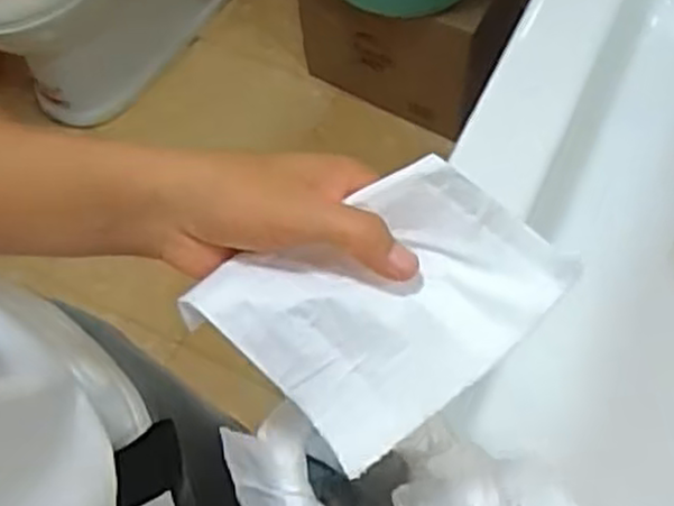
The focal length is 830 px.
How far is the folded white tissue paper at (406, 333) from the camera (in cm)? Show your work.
Edges: (281, 392), (490, 196)
Physical size: about 12.1 cm
Size in pixels = sqrt((490 - 281)^2 + (392 - 196)^2) = 287 px
Distance = focal length * physical size / size in pixels = 830 * 12.1 / 287 = 35.0 cm
